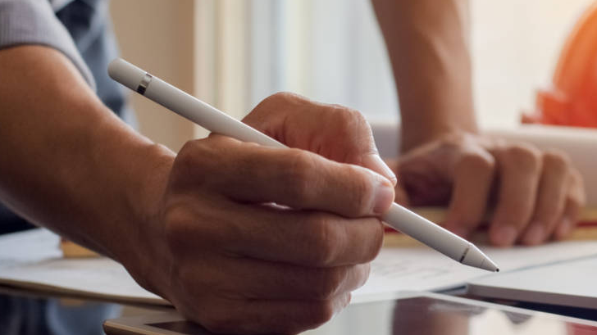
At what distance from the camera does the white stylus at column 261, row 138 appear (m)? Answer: 0.587 m
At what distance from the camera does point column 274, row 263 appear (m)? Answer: 0.582 m
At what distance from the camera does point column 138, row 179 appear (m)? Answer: 0.643 m
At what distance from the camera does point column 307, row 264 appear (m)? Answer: 0.579 m
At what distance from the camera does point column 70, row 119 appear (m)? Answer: 0.710 m
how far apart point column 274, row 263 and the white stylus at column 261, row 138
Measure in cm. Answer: 4.7 cm
